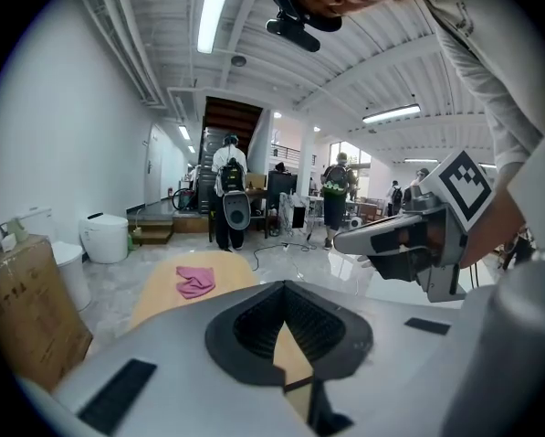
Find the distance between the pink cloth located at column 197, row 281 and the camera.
approximately 1.7 ft
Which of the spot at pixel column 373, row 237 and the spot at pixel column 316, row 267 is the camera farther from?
the spot at pixel column 316, row 267
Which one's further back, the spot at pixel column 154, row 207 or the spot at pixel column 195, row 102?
the spot at pixel column 154, row 207
